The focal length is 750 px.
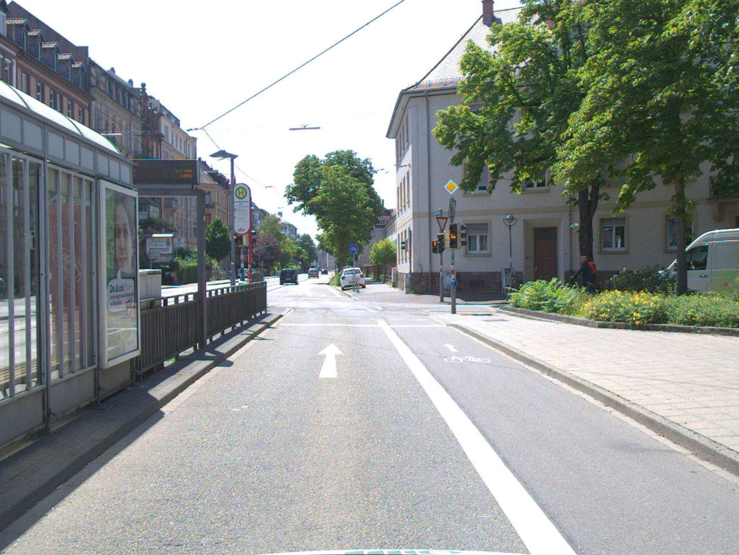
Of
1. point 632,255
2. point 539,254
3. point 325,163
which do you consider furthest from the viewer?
point 325,163

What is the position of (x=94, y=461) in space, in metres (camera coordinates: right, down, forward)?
(-2.17, 1.38, 5.88)

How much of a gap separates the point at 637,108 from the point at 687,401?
14858mm

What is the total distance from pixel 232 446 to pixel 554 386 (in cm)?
497

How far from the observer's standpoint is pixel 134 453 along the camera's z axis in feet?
21.0

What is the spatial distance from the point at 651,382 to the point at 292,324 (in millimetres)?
13040

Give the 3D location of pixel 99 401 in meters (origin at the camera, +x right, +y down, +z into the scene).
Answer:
(-2.74, 1.19, 7.56)

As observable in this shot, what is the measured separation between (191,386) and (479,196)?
30.7 metres

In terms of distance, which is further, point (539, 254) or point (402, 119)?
point (402, 119)

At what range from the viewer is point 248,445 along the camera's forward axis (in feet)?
21.8

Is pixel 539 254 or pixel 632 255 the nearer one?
pixel 632 255

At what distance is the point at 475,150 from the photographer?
32.1m

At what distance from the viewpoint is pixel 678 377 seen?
9.68m

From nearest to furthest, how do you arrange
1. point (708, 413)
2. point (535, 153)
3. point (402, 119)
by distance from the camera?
point (708, 413), point (535, 153), point (402, 119)

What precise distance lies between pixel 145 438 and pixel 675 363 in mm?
7591

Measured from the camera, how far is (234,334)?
16.5 metres

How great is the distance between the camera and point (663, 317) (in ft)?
50.5

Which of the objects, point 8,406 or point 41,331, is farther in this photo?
point 41,331

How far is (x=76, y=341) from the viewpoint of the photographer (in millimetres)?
6923

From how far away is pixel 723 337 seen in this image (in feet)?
43.8

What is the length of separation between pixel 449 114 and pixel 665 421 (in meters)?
26.9

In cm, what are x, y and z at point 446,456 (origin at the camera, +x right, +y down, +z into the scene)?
(64, 141, 622)

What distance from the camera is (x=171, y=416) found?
8.00 meters
